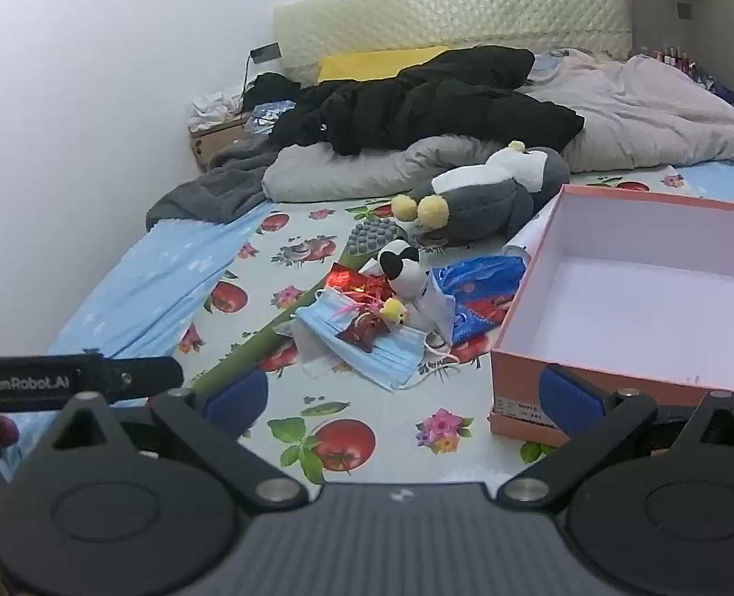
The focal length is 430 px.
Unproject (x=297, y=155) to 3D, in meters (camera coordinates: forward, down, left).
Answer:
(1.034, -0.361, 0.181)

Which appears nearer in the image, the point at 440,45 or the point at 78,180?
the point at 78,180

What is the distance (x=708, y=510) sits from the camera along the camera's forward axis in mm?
44

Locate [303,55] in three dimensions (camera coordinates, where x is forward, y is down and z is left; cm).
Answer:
(192.2, -124.1, 35.5)

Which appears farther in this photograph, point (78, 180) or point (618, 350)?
point (78, 180)

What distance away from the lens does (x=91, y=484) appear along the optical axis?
0.184 ft

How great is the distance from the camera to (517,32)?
1641 mm

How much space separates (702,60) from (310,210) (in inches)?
84.02

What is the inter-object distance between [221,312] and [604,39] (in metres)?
2.074

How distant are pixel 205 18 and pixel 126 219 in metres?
1.132

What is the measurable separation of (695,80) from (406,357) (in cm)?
198.6

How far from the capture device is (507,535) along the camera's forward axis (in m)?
0.051

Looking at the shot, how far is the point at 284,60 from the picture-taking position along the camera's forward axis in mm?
1968

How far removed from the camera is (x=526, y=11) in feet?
5.153

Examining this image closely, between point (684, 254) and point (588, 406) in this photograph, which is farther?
point (684, 254)

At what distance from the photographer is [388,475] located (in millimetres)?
394

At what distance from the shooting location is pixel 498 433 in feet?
1.295
